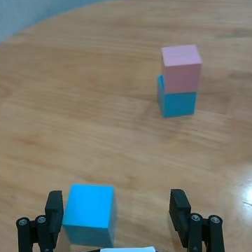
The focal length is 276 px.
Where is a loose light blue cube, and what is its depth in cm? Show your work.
Pixel: (87, 214)
Edge pixels: (87, 245), (90, 184)
Apparent span = √((90 − 87)² + (245 − 184)²) = 61 px
Physical span ≈ 4.1 cm
Distance = focal length × physical span / apparent span = 276 × 4.1 / 61 = 18.6 cm
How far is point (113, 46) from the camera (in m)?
0.378
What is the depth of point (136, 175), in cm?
22.6
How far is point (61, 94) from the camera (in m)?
0.318
